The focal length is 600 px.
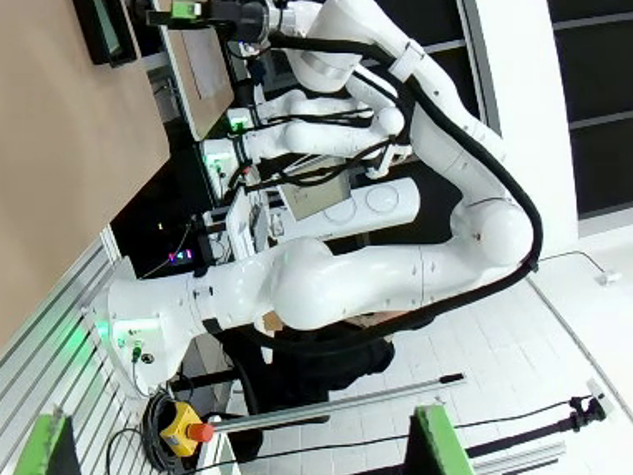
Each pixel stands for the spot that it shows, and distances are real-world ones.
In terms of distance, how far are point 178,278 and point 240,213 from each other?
51.51 inches

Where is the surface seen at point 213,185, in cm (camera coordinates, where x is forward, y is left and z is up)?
(203.8, 35.2, 18.1)

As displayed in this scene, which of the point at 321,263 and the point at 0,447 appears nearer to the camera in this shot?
the point at 0,447

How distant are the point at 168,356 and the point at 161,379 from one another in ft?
0.18

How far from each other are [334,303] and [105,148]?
1.353ft

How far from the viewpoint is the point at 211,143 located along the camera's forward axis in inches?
81.68

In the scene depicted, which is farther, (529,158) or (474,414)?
(529,158)

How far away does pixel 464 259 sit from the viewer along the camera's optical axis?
93.0 centimetres

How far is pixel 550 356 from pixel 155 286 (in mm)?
3577

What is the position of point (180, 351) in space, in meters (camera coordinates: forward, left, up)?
(1.019, 0.236, -0.199)

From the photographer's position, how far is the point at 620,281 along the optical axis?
4.37 meters

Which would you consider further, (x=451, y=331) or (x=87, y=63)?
(x=451, y=331)

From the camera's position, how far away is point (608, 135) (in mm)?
4942

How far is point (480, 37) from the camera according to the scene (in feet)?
14.69

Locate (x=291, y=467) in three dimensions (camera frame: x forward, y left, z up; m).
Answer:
(3.501, 0.132, -1.408)

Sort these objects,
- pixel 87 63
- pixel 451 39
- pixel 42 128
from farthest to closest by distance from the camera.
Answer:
pixel 451 39, pixel 87 63, pixel 42 128

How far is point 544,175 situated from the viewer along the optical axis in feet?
16.03

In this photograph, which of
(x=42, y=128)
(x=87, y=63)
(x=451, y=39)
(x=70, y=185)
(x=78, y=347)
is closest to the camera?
(x=42, y=128)

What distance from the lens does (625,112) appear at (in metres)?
4.86

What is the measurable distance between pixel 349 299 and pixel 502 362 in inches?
134.54

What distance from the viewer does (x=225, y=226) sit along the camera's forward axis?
6.899 feet

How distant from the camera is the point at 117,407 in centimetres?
91.1

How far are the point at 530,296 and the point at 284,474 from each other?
243.9 cm
